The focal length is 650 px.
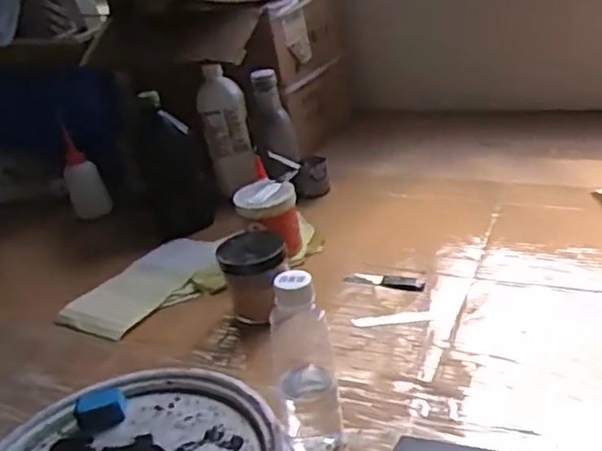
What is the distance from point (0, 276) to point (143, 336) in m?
0.29

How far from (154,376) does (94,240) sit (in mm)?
473

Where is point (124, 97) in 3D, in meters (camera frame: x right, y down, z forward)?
(-0.320, -0.231, 1.289)

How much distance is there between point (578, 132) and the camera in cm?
128.1

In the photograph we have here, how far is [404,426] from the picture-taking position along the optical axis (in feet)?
2.05

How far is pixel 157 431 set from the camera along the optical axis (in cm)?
65.2

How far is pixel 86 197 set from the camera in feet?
3.82

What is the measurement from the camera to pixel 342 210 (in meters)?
1.08

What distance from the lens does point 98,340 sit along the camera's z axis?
82.7cm

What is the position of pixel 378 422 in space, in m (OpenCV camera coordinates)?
(0.080, 0.200, 0.635)

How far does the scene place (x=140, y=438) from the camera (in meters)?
0.65

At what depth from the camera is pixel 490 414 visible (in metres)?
0.62

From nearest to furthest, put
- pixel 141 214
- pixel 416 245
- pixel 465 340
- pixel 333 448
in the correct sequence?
1. pixel 333 448
2. pixel 465 340
3. pixel 416 245
4. pixel 141 214

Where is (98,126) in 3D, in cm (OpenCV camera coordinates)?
(-34.9, -16.7, 122.1)

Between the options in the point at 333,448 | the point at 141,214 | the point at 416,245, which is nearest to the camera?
the point at 333,448

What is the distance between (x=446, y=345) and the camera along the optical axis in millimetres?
717

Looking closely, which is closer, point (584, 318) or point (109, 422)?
point (109, 422)

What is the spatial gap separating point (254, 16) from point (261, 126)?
17.8cm

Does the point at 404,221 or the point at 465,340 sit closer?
the point at 465,340

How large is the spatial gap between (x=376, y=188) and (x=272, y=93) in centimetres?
23.4

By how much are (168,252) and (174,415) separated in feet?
1.18

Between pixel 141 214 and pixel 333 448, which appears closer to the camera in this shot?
pixel 333 448

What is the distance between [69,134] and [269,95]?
0.35m
